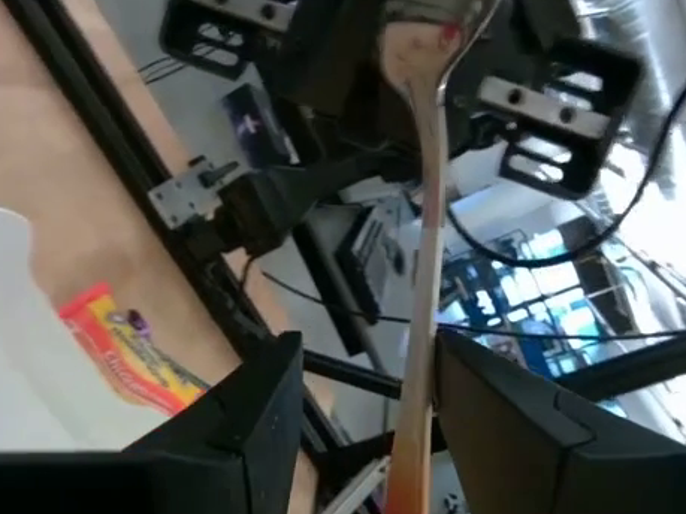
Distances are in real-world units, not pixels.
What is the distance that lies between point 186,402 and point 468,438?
38.3 cm

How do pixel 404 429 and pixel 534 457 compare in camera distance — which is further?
pixel 404 429

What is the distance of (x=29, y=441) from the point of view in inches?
12.42

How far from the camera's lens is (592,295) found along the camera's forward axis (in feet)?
14.74

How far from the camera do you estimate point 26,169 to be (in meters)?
0.41

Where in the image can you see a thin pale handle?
(422, 256)

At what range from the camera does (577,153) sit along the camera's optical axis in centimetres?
19.5

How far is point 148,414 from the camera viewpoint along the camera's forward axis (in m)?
0.33

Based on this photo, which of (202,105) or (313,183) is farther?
(202,105)

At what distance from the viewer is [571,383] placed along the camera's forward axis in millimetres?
584

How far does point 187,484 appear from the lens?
4.0 centimetres

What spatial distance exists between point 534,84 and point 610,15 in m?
4.46

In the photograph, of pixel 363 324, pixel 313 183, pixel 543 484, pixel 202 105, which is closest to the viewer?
pixel 543 484

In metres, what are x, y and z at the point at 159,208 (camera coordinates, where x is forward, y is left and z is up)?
(0.545, 0.212, 0.056)

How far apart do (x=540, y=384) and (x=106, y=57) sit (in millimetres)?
675

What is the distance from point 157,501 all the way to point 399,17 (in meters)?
0.14

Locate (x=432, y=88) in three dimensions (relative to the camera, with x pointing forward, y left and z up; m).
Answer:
(0.144, -0.026, 0.049)

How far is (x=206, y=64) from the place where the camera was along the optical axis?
0.20m
